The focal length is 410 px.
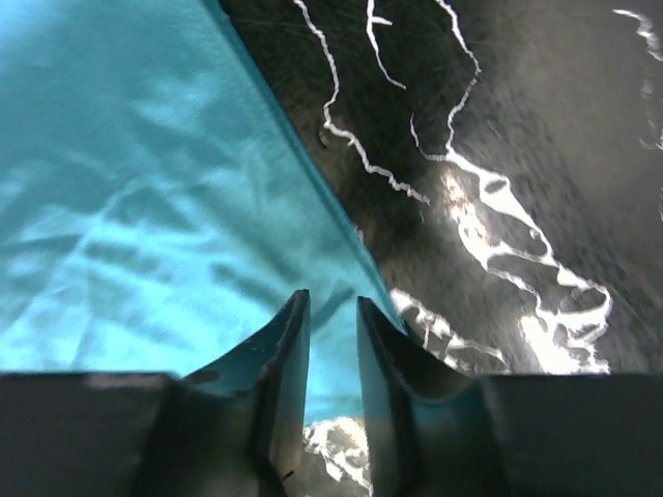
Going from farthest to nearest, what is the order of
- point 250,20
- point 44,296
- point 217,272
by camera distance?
point 44,296
point 217,272
point 250,20

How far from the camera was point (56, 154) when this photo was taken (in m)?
0.153

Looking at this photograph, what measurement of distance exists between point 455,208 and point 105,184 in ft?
0.437

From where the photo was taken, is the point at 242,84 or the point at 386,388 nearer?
the point at 386,388

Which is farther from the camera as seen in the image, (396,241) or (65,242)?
(65,242)

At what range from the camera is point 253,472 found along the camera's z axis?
0.218ft

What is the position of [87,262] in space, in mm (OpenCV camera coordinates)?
(-109, 4, 177)

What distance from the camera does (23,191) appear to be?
16.3cm

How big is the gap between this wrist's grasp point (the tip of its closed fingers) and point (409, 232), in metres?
0.040

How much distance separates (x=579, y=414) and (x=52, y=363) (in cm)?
25.7

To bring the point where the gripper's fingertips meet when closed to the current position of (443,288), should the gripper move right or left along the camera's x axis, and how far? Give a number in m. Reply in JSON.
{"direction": "right", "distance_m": 0.045}

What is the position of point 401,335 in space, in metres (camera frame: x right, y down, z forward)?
(0.017, 0.021, 0.104)

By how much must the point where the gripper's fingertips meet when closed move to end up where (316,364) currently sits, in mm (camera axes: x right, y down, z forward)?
(-7, 33, 42)

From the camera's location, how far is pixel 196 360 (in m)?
0.200

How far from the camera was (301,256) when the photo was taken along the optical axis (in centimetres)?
16.1

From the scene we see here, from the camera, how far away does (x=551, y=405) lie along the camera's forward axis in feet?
0.107

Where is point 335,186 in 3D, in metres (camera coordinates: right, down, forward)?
(0.000, -0.024, 0.145)

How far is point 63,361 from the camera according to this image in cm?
21.4

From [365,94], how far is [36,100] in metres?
0.117

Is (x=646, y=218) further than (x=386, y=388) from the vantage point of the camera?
Yes

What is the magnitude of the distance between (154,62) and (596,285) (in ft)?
0.575

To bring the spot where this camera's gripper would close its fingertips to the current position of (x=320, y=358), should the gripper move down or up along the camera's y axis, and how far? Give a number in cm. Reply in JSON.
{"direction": "down", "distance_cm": 3.0}

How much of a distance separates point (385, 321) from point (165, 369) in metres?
0.141

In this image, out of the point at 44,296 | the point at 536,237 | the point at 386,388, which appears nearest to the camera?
the point at 386,388

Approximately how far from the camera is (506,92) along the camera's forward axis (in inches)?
4.83

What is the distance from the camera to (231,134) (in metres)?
0.140

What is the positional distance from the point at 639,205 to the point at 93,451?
16.2 centimetres
